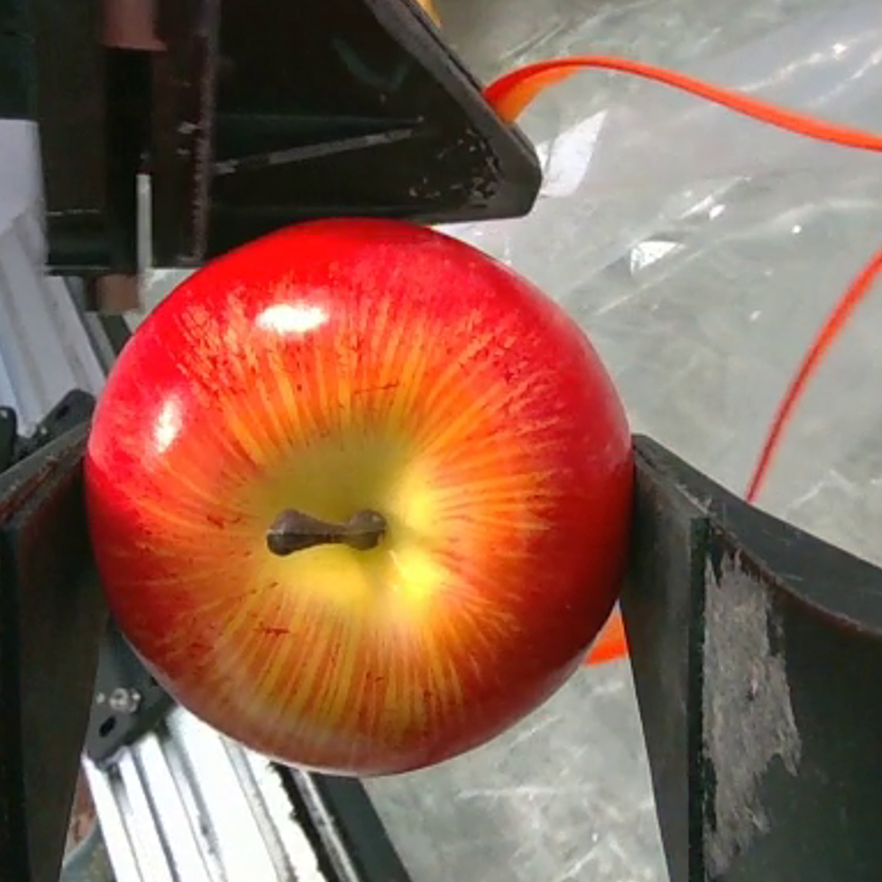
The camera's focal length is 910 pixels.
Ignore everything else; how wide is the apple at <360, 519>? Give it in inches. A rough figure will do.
about 3 inches
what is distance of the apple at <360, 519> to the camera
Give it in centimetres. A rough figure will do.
about 11 centimetres
